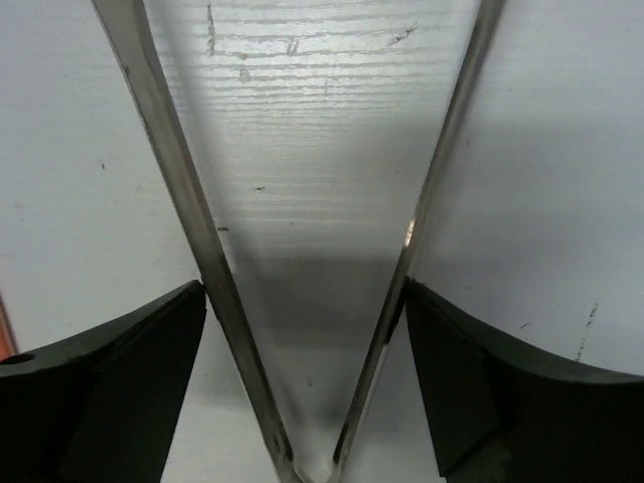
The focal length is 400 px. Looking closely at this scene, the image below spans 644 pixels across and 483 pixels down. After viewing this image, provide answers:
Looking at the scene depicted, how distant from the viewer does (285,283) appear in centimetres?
15.5

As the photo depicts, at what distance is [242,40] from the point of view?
132mm

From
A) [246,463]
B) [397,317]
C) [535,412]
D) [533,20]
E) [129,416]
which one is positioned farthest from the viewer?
[246,463]

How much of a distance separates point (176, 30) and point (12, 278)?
0.412 ft

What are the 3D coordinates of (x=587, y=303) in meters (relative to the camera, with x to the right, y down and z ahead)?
(0.097, 0.020, 0.143)

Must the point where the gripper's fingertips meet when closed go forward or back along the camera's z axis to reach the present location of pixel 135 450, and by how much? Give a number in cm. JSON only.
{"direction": "back", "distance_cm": 5.4}

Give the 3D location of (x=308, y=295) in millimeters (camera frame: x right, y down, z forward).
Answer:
(-5, 19, 155)

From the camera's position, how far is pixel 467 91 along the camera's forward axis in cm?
12.8

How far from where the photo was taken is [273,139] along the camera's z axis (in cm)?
14.0

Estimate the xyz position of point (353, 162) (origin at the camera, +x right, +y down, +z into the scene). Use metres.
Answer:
(0.011, -0.030, 0.139)

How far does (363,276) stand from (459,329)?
0.185ft

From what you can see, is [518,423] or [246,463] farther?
[246,463]

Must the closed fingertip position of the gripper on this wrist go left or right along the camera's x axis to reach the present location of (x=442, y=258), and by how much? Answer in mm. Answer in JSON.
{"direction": "right", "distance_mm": 50}

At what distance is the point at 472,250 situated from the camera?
14.2cm

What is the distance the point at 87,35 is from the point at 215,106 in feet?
0.167

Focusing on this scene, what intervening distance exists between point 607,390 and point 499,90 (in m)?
0.109

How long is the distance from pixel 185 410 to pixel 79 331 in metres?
0.058

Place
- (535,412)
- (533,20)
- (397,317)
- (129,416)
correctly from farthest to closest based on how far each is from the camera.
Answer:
(397,317) → (533,20) → (129,416) → (535,412)

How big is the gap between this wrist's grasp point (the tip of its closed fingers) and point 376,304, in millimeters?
28

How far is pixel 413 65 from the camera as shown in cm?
12.8

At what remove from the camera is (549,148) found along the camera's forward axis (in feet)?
0.426

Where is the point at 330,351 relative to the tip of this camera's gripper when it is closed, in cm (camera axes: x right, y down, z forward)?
(1.0, 2.6, 1.1)

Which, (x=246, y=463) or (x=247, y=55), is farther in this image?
(x=246, y=463)

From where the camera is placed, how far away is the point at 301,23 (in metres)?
0.128

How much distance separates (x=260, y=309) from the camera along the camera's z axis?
0.522 ft

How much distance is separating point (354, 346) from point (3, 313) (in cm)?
15.6

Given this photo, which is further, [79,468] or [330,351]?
[330,351]
